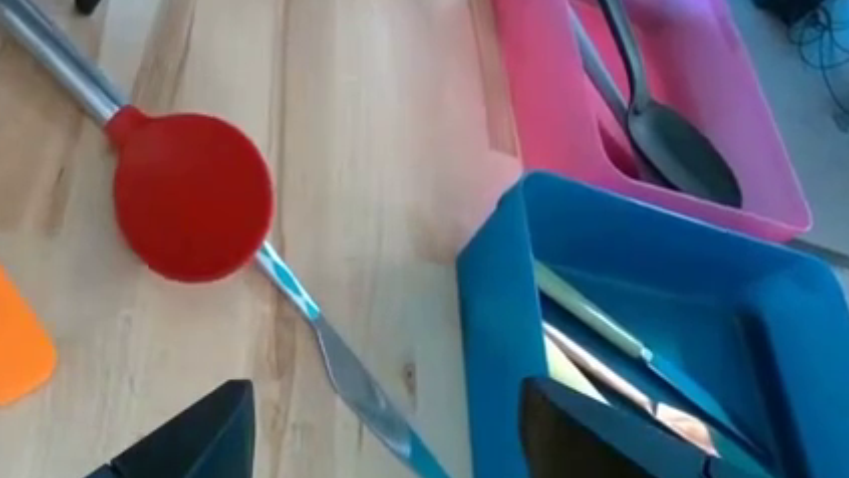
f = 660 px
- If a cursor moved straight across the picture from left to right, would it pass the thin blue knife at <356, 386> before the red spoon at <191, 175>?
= no
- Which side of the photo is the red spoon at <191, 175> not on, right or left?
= right
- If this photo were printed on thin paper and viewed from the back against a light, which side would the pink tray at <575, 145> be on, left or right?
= left
